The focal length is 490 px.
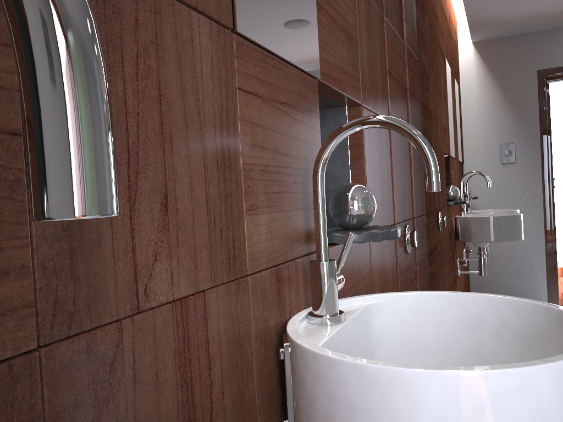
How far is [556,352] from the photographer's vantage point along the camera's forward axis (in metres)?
0.72

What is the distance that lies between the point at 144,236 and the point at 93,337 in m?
0.10

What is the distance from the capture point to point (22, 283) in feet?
1.12

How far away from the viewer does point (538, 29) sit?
72.9 inches

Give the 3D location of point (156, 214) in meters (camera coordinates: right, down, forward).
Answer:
(-0.12, 0.00, 0.48)

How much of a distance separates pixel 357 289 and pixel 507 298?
0.36 m

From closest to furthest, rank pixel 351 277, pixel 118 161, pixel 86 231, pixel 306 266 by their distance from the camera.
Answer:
1. pixel 86 231
2. pixel 118 161
3. pixel 306 266
4. pixel 351 277

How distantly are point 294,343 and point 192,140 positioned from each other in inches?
11.4

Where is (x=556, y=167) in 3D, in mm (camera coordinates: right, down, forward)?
(1042, -164, 1849)

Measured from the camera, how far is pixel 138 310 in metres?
0.45

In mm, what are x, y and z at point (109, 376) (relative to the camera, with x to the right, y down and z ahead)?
(-145, 140, 411)

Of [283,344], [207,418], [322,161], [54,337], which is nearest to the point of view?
[54,337]

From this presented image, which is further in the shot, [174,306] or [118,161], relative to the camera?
[174,306]

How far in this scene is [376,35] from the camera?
139cm

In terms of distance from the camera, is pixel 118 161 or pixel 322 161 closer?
pixel 118 161

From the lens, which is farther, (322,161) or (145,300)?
(322,161)

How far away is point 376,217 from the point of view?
1.29m

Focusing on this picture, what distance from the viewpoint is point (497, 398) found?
488mm

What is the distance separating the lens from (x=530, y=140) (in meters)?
1.88

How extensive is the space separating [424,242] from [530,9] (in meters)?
0.97

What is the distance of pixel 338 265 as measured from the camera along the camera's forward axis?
2.60 feet

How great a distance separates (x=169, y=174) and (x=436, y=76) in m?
1.77

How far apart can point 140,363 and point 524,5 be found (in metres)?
2.00
